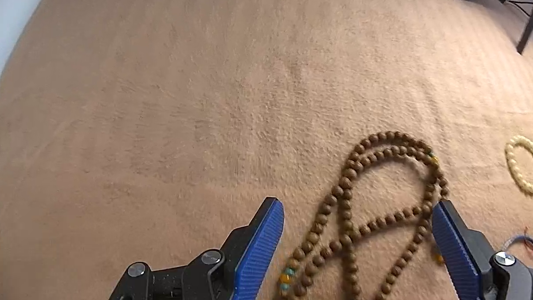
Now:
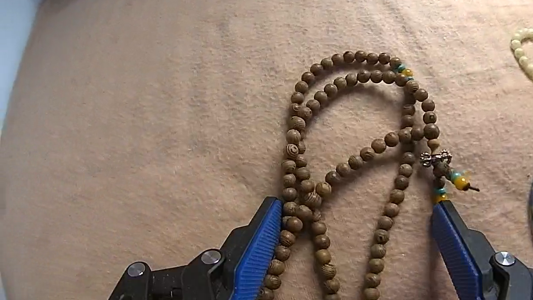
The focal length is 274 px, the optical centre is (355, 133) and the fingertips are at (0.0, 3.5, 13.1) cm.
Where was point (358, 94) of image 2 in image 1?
[398, 166]
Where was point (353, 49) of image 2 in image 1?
[400, 130]
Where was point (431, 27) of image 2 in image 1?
[454, 123]
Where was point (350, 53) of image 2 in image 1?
[398, 133]
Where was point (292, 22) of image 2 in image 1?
[356, 90]
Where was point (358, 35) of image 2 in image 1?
[404, 118]
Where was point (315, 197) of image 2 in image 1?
[354, 235]
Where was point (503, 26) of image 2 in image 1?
[504, 130]
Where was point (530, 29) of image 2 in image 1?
[522, 136]
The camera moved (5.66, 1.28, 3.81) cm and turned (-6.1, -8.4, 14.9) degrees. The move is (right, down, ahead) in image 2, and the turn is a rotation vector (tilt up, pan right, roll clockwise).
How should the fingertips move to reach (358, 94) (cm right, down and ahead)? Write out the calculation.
Match in image 1: (398, 166)
Lens distortion: small
Corrected for the turn = (398, 166) rotated by (6.1, 8.4, -14.9) degrees = (443, 120)
Shift in x = 443 - 358 = 85 px
Pixels from centre = 443 - 355 = 88 px
Depth = (focal length * move right - pixels from centre * move ahead) / shift = (274 * 5.66 - 88 * 3.81) / 85 = (1550.84 - 335.28) / 85 = 1215.56 / 85 = 14.3 cm
Right of the camera = (x - centre x) * depth / focal length = (358 - 355) * 14.3 / 274 = 0.2 cm
Down from the camera = (y - centre y) * depth / focal length = (94 - 133) * 14.3 / 274 = -2.0 cm
Offset = (right, down, depth) - fingertips = (0.2, -2.0, 14.3) - (0.0, 3.5, 13.1) = (0.2, -5.5, 1.2) cm
If I closed now, would that point be between the fingertips? no
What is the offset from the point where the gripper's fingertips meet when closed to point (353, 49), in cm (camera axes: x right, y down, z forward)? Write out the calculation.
Match in image 1: (400, 130)
Lens distortion: small
Corrected for the turn = (400, 130) rotated by (6.1, 8.4, -14.9) degrees = (436, 83)
Shift in x = 436 - 353 = 83 px
Pixels from centre = 436 - 355 = 81 px
Depth = (focal length * move right - pixels from centre * move ahead) / shift = (274 * 5.66 - 81 * 3.81) / 83 = (1550.84 - 308.61) / 83 = 1242.23 / 83 = 15.0 cm
Right of the camera = (x - centre x) * depth / focal length = (353 - 355) * 15.0 / 274 = -0.1 cm
Down from the camera = (y - centre y) * depth / focal length = (49 - 133) * 15.0 / 274 = -4.6 cm
Offset = (right, down, depth) - fingertips = (-0.1, -4.6, 15.0) - (0.0, 3.5, 13.1) = (-0.1, -8.1, 1.9) cm
If I closed now, would that point be between the fingertips? no
